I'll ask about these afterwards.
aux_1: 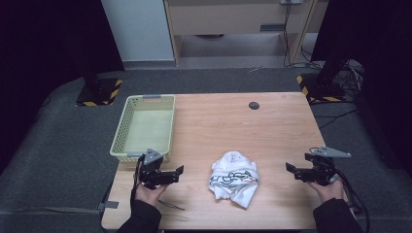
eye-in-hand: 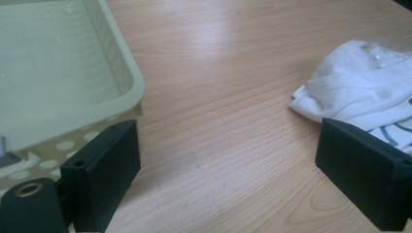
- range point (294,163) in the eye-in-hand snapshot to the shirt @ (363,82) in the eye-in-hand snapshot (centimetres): 10
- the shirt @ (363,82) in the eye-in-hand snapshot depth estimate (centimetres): 20
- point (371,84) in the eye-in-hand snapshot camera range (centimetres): 20
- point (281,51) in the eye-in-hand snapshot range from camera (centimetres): 30
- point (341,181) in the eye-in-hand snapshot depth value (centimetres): 8
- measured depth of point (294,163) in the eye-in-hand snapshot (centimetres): 20
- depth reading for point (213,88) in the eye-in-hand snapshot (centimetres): 24
